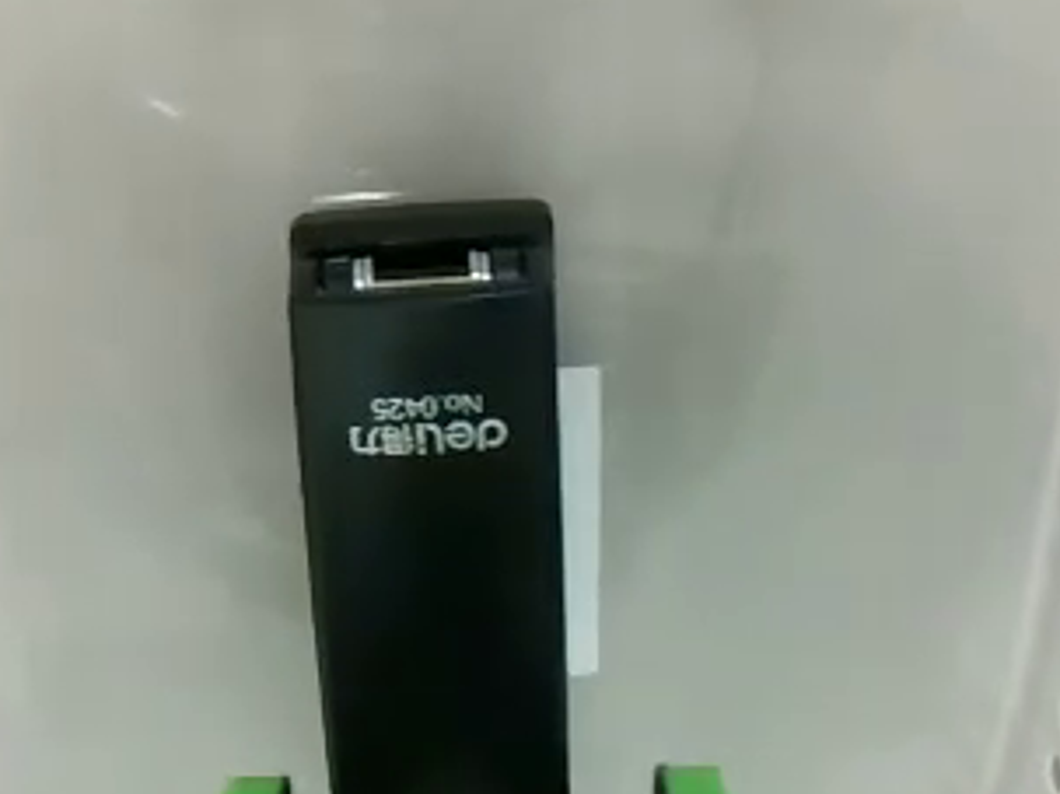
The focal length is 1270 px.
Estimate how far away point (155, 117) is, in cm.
15.2
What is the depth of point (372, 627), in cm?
13.4
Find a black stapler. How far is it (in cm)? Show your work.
Position in the image: (435, 673)
Endpoints: (319, 671), (563, 660)
Apparent size = √((563 - 319)² + (671 - 660)²) = 244 px
Real size ≈ 2.6 cm
Depth = focal length × real size / apparent size = 1270 × 2.6 / 244 = 13.5 cm
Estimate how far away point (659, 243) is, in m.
0.16
